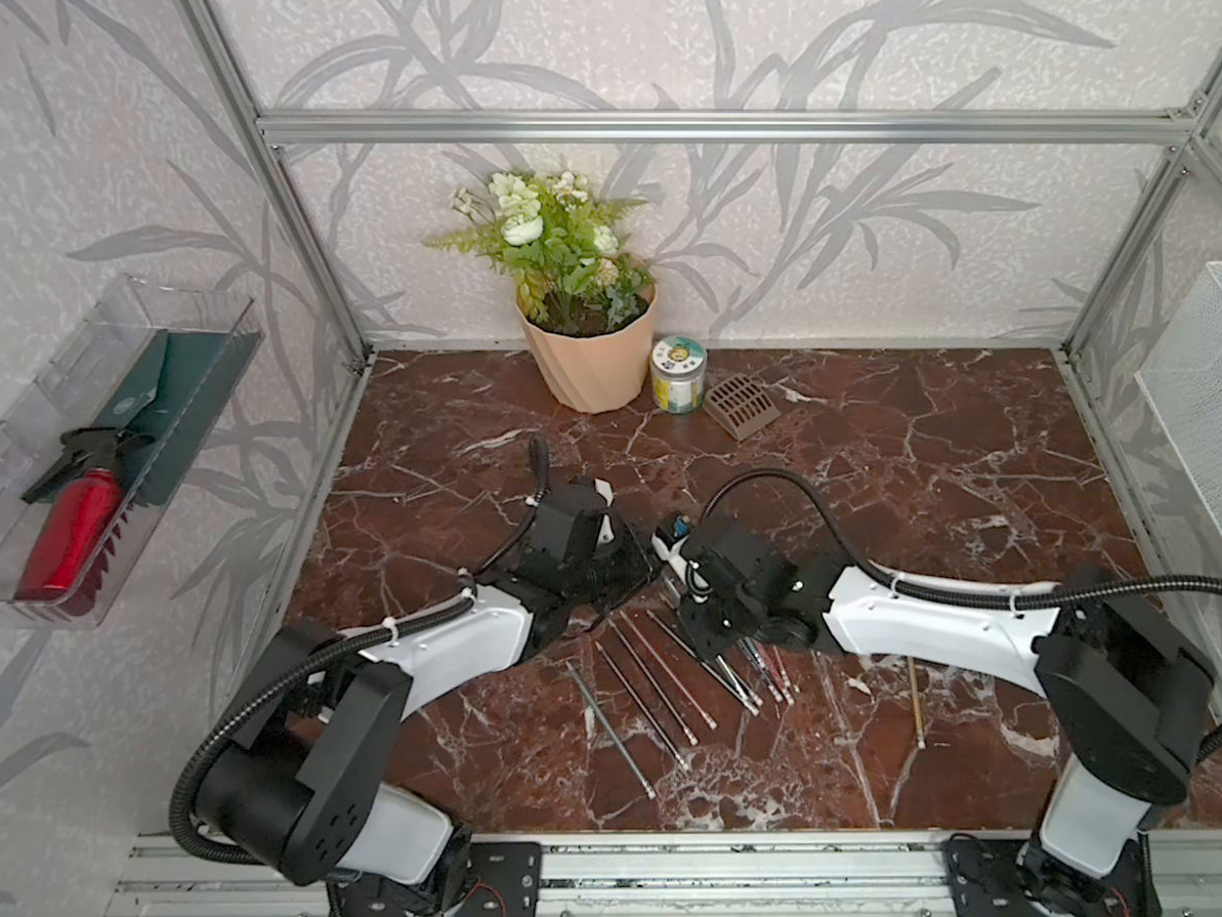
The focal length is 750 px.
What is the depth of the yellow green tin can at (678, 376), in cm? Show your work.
Real size ≈ 11.4 cm
Edge pixels: (678, 337), (678, 414)
Apparent size = 414 - 337 = 77 px
Distance = focal length * real size / apparent size = 750 * 11.4 / 77 = 111.0 cm
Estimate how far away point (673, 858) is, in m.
0.775
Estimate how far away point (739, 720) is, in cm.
85.8
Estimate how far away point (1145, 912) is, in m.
0.729
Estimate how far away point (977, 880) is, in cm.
74.7
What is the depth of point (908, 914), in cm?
74.0
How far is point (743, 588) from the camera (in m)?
0.673
